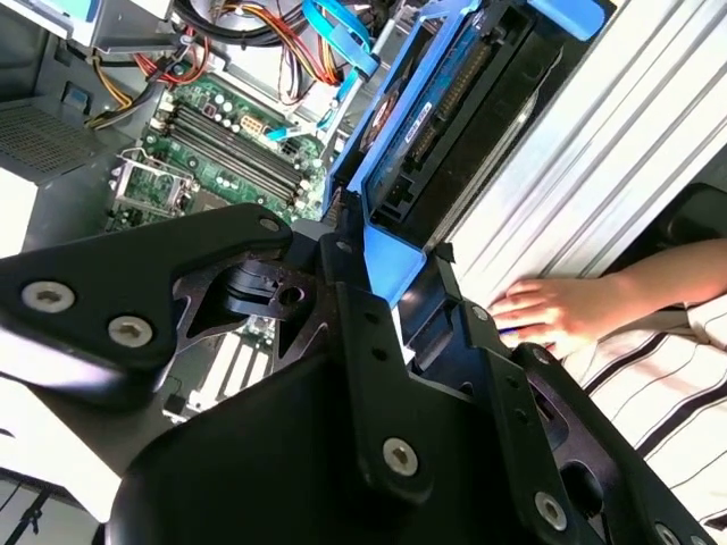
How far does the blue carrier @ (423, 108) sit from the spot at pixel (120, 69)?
395 millimeters.

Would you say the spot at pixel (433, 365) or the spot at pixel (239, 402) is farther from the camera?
The spot at pixel (433, 365).

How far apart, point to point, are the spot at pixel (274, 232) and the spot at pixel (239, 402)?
49 millimeters.

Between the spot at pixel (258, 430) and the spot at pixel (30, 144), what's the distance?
390 millimeters.

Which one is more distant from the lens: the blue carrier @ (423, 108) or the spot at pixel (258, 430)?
The blue carrier @ (423, 108).

